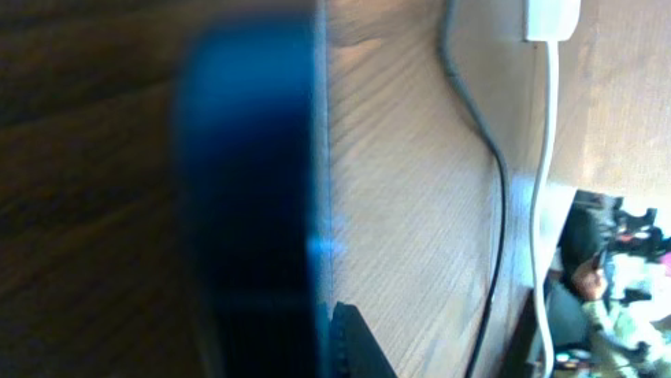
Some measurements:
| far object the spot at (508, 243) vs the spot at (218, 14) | spot at (508, 243) |
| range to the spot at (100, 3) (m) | 0.076 |
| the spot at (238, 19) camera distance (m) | 0.103 |
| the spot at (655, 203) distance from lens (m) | 0.771 |
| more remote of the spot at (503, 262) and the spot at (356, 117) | spot at (503, 262) |
